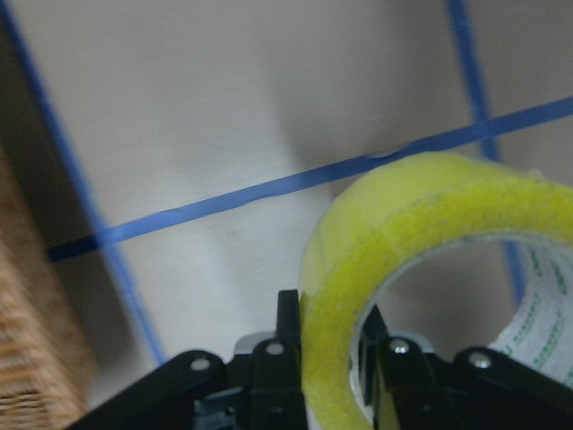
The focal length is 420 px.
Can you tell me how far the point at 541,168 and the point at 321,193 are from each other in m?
0.125

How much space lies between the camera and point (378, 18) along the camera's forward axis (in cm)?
23.6

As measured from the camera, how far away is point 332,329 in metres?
0.125

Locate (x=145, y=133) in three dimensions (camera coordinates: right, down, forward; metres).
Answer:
(-0.085, -0.050, 0.257)

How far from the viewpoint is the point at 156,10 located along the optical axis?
24.1 cm

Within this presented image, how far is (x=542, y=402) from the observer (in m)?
0.093

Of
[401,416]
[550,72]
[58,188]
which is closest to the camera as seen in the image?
[401,416]

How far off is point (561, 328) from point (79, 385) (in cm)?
25.8

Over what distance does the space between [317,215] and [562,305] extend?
0.431 feet

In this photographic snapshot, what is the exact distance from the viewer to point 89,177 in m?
0.264

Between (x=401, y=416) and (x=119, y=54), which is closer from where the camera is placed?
(x=401, y=416)

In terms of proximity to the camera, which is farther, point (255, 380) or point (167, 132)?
point (167, 132)

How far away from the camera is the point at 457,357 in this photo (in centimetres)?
10.7

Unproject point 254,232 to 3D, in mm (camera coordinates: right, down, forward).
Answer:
(-20, 11, 260)

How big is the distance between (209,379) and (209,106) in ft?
0.609

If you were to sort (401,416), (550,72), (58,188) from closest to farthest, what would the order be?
1. (401,416)
2. (550,72)
3. (58,188)

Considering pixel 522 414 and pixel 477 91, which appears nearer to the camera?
pixel 522 414

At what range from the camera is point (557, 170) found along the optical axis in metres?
0.237

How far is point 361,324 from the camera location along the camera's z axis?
0.125 m

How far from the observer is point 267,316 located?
0.272 metres

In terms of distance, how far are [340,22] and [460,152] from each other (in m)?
0.100

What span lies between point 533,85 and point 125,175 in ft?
0.797

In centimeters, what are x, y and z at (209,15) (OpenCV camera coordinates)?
(-4.4, -11.4, 24.2)
